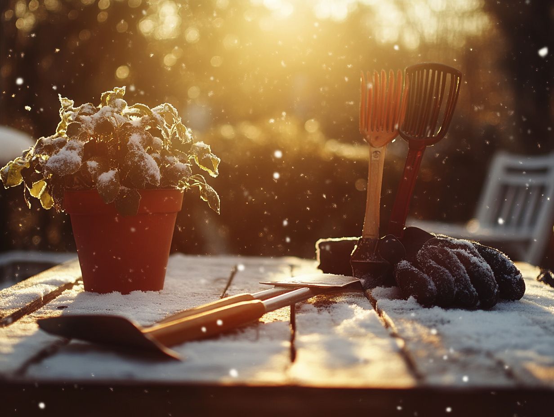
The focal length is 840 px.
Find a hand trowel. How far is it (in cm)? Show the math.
Location: (193, 318)
Edge pixels: (42, 329), (359, 285)
Apparent size = sqrt((359 - 42)**2 + (329 - 285)**2) = 320 px
Real size ~ 28.9 cm
Depth = focal length * real size / apparent size = 840 * 28.9 / 320 = 75.9 cm
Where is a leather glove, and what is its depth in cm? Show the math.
Location: (451, 271)
Edge pixels: (380, 253), (524, 288)
Apparent size = sqrt((524 - 380)**2 + (288 - 253)**2) = 148 px
Real size ~ 16.0 cm
Depth = focal length * real size / apparent size = 840 * 16.0 / 148 = 90.8 cm
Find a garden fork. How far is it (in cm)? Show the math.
Location: (377, 139)
Edge pixels: (367, 287), (383, 69)
Apparent size = sqrt((383 - 367)**2 + (287 - 69)**2) = 219 px
Real size ~ 26.5 cm
Depth = focal length * real size / apparent size = 840 * 26.5 / 219 = 101.6 cm
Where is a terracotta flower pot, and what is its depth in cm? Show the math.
Location: (123, 240)
Edge pixels: (77, 248), (172, 231)
Apparent size = sqrt((172 - 77)**2 + (248 - 231)**2) = 97 px
Real size ~ 11.3 cm
Depth = focal length * real size / apparent size = 840 * 11.3 / 97 = 97.9 cm
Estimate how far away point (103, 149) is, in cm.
96.8
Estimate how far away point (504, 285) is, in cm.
92.3
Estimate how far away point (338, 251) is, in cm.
107.3
